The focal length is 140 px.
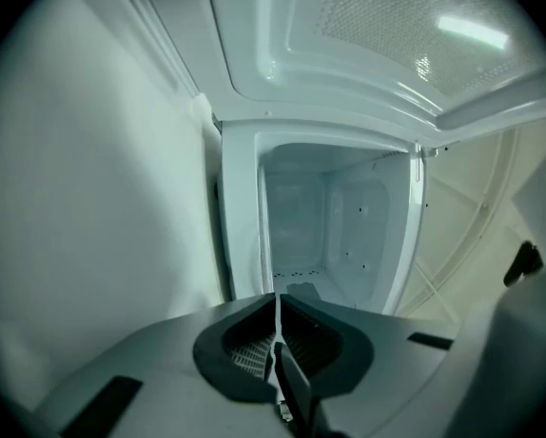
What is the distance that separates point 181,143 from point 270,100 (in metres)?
0.067

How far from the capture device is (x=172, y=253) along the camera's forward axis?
7.8 cm

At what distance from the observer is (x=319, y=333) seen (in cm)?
6.2

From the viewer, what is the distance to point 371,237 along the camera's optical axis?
21.3 cm

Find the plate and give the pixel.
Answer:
(276,310)

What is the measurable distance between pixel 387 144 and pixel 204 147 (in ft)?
0.598

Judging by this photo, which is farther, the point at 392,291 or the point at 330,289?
the point at 330,289

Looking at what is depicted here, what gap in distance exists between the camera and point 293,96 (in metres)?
0.073

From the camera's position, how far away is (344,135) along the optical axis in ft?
0.363

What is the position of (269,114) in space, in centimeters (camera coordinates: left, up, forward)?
(0.3, 7.6, 9.2)

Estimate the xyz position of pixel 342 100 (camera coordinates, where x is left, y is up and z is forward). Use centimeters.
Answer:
(-4.4, 7.7, 7.1)

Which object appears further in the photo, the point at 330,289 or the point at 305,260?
the point at 305,260

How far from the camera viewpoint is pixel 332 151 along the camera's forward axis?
209 millimetres

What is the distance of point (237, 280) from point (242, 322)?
0.210 feet

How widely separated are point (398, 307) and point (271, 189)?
352mm

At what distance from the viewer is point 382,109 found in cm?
7.2

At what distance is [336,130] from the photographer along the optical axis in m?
0.108

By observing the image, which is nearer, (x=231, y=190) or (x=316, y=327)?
(x=316, y=327)
